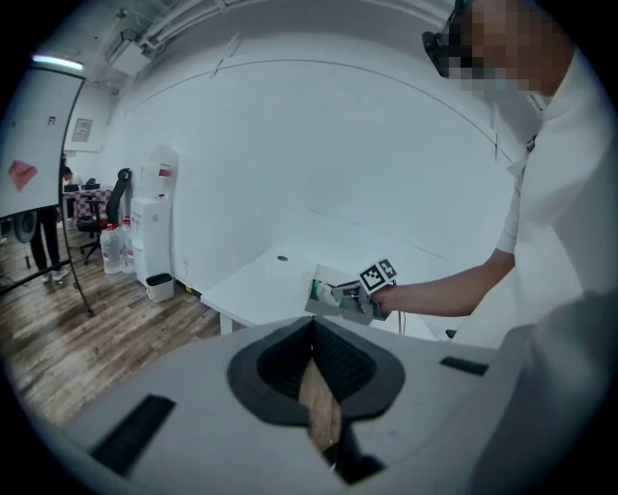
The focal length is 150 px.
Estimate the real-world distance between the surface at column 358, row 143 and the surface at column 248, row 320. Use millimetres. 981 mm
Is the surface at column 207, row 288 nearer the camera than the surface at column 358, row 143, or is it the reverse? the surface at column 358, row 143
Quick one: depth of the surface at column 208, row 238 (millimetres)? 973 mm
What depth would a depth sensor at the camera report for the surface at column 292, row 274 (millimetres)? 678 mm
